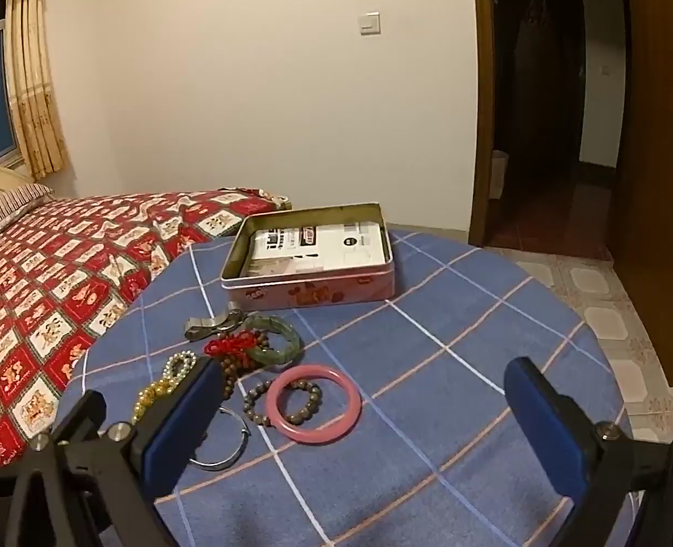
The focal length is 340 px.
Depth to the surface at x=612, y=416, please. about 0.6 ft
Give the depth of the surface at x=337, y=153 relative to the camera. about 4.9 ft
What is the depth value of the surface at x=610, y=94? about 6.1 ft
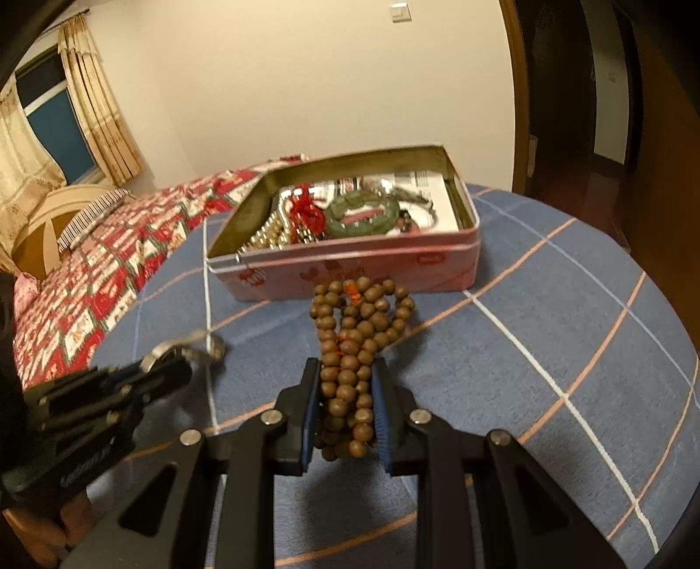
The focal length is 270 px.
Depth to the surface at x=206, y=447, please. about 0.2 ft
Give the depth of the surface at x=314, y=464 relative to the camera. about 0.4 ft
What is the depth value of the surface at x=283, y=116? about 4.1 ft
